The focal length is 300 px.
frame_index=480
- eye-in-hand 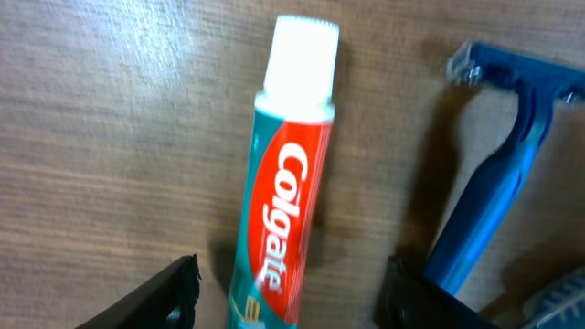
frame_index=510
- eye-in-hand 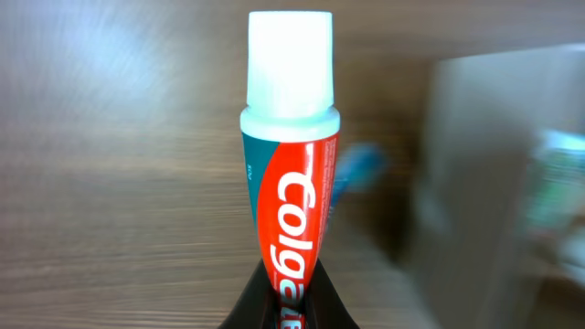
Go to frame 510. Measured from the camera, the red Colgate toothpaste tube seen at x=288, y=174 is 6 cm away.
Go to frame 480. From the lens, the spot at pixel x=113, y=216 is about 10 cm away.
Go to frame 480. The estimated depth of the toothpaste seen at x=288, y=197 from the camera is 8 cm.
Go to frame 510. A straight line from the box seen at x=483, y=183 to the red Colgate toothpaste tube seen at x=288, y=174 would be 26 cm long.
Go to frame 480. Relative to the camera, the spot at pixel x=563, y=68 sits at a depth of 8 cm.
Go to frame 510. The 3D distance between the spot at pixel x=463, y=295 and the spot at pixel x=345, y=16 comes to 28 cm.
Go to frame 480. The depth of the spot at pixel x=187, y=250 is 11 cm.
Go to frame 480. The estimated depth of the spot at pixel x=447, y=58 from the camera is 9 cm.
